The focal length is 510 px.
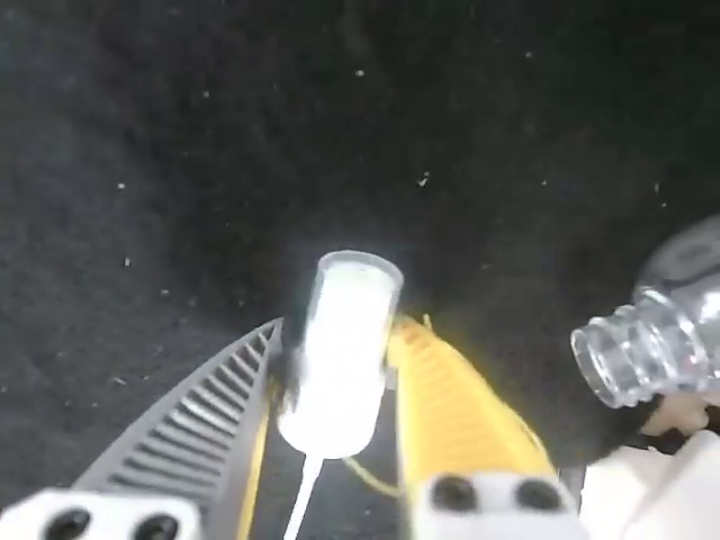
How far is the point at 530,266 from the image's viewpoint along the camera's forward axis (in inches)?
5.18

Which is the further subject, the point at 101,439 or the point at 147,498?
the point at 101,439

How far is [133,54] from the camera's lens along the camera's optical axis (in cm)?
11.1

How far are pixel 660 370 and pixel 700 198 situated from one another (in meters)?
0.04

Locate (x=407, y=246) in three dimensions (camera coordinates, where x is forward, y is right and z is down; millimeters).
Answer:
(130, 15, -5)

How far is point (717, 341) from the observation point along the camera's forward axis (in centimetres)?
10.7

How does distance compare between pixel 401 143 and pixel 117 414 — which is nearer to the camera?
pixel 401 143

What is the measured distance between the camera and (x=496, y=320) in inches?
5.44

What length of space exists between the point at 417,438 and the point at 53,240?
10.0cm

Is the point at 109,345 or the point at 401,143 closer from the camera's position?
the point at 401,143

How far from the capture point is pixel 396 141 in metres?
0.12

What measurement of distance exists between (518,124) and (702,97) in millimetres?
41

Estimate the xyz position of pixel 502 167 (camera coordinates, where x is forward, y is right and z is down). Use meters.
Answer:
(0.121, 0.037, -0.023)

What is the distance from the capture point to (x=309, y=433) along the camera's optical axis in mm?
127

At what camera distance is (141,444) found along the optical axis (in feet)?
0.29

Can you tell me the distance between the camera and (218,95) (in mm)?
114

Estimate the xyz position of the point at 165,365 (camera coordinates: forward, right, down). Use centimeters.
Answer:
(14.3, -5.1, 2.8)

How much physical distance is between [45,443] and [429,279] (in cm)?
12.4

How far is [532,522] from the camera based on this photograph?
0.07m

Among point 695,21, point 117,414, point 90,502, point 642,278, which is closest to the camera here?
point 90,502

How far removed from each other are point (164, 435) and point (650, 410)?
0.14 metres

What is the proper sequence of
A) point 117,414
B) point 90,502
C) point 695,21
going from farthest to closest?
point 117,414 > point 695,21 > point 90,502
